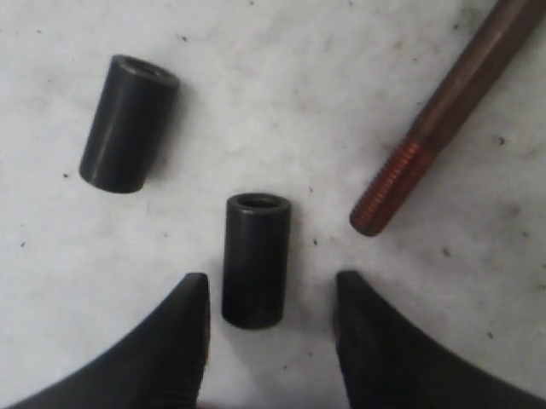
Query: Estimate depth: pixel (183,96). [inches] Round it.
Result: 5 inches.
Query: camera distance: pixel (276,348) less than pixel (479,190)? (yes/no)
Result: No.
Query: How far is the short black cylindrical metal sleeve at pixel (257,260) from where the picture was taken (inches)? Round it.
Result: 4 inches.
